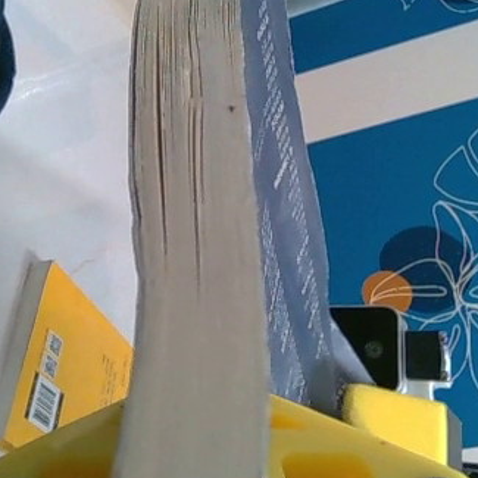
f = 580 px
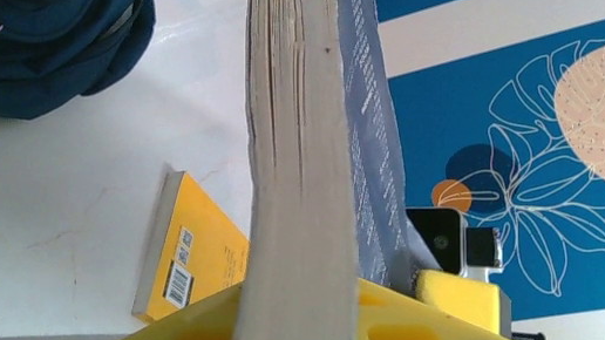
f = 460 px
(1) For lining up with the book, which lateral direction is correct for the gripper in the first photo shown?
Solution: left
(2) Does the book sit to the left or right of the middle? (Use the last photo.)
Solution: left
